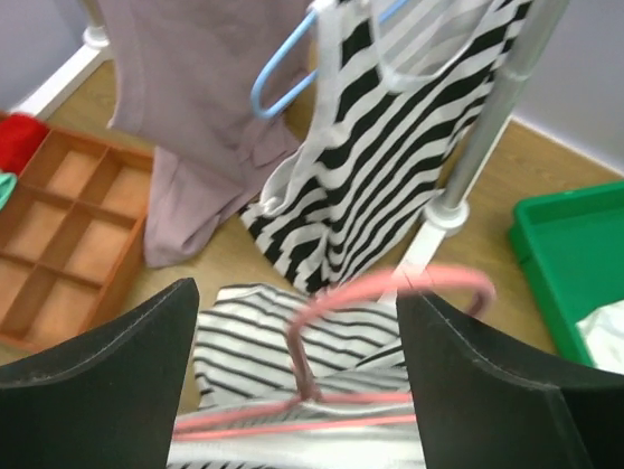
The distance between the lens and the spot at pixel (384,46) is 27.3 centimeters.
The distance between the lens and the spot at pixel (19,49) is 64.1 centimeters.
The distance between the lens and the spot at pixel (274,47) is 48.8 centimeters.
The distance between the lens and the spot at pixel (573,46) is 52.5 centimeters.
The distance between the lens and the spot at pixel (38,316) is 51.0 centimeters.
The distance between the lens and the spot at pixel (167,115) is 40.2 centimeters.
